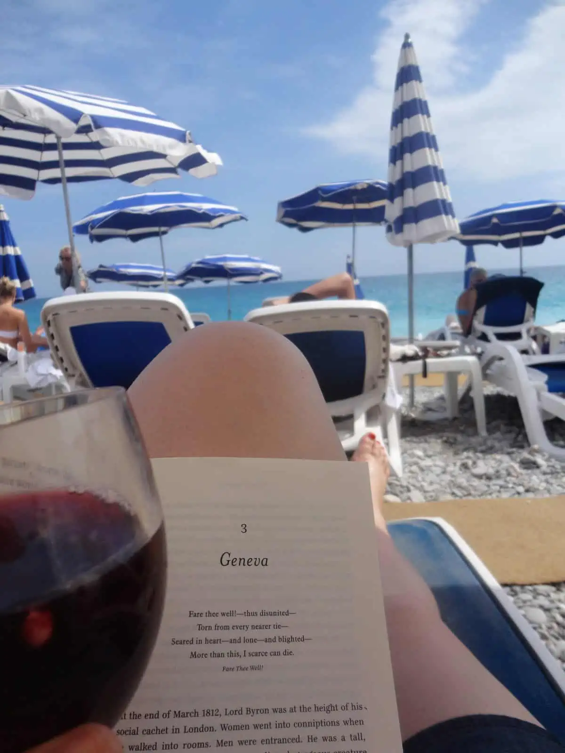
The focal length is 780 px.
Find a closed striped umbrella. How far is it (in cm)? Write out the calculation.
Location: (415, 175)
Opposite edges: (409, 37), (412, 401)
Span in pixels = √((412 − 409)² + (401 − 37)²) = 364 px
Physical span ≈ 219.4 cm
Distance from the camera = focal length × physical span / span in pixels = 780 × 219.4 / 364 = 470.1 cm
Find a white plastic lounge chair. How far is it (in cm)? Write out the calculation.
Location: (346, 364)
Opposite edges: (307, 302), (401, 470)
Span in pixels = √((401 − 307)² + (470 − 302)²) = 193 px
Physical span ≈ 81.0 cm
Distance from the camera = focal length × physical span / span in pixels = 780 × 81.0 / 193 = 327.4 cm
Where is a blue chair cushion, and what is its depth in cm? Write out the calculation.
Location: (117, 349)
Opposite edges: (78, 356), (170, 340)
Span in pixels = √((170 − 78)² + (356 − 340)²) = 93 px
Physical span ≈ 41.7 cm
Distance from the camera = focal length × physical span / span in pixels = 780 × 41.7 / 93 = 349.7 cm
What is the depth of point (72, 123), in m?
4.103
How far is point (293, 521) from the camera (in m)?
1.380
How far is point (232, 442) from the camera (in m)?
1.620
